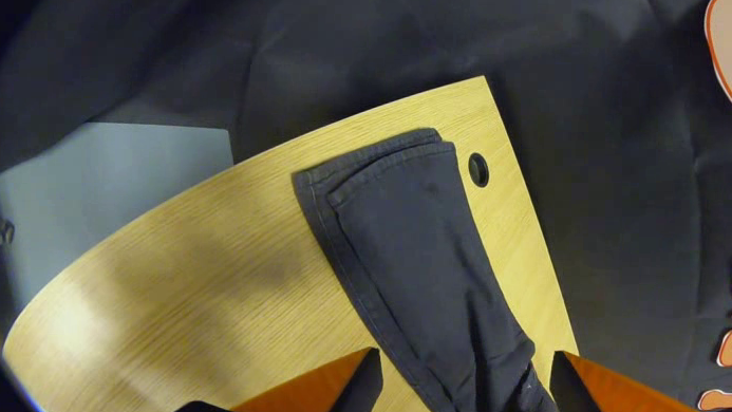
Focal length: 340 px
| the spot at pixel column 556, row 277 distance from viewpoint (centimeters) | 64.1 |
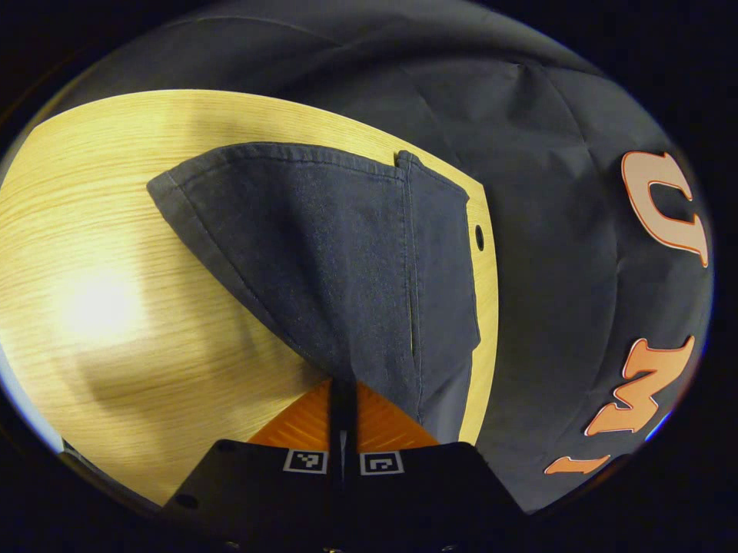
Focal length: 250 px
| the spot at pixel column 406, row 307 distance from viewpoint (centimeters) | 25.0 |
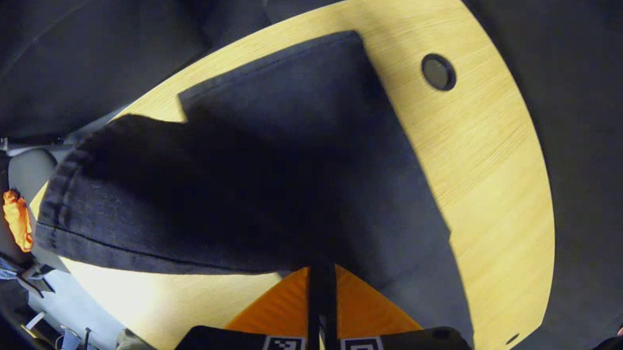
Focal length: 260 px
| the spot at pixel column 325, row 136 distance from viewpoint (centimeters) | 29.2 |
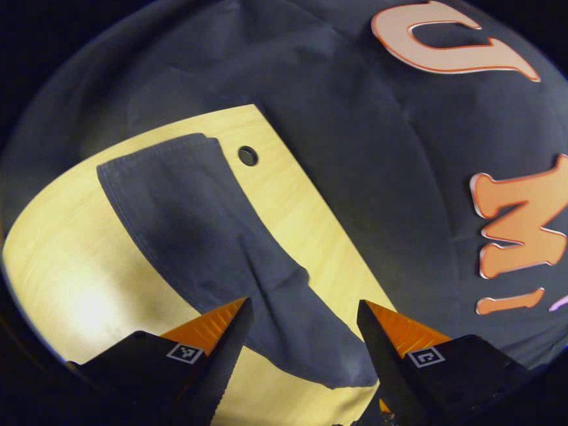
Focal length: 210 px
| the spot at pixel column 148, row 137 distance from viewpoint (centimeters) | 29.1 |
